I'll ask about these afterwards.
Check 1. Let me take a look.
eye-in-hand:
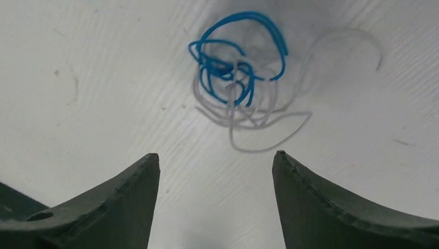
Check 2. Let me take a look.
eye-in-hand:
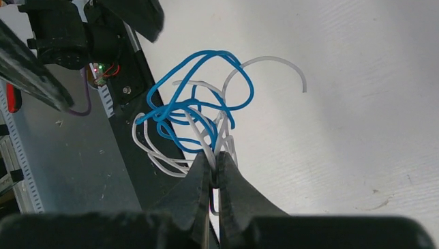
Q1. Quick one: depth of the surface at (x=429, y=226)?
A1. 30.3cm

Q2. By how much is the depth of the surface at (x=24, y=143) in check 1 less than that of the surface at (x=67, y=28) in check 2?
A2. 11.6cm

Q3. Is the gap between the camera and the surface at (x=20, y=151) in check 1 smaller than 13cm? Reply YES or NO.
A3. NO

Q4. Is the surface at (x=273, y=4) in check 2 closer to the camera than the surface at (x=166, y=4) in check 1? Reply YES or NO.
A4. NO

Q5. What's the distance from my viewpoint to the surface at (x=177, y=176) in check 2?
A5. 47.0cm

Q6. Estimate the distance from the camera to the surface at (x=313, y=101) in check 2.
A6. 34.8cm

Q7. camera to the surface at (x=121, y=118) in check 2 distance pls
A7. 52.2cm

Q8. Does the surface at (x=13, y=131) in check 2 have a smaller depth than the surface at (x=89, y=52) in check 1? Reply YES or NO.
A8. NO

